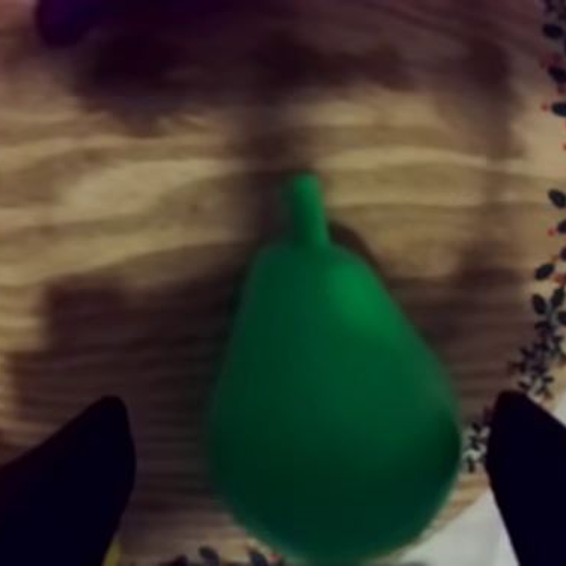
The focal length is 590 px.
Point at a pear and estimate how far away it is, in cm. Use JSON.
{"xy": [333, 408], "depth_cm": 11.5}
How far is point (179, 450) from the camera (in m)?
0.16
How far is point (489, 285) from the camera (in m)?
0.17
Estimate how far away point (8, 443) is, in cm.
15.1
